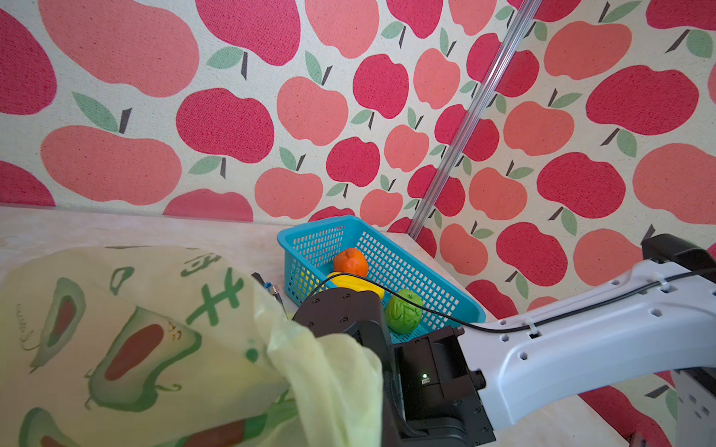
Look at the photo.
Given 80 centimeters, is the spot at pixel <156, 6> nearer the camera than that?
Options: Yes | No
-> Yes
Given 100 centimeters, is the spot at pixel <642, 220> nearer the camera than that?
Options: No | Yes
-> Yes
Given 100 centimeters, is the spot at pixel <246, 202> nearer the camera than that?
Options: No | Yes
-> Yes
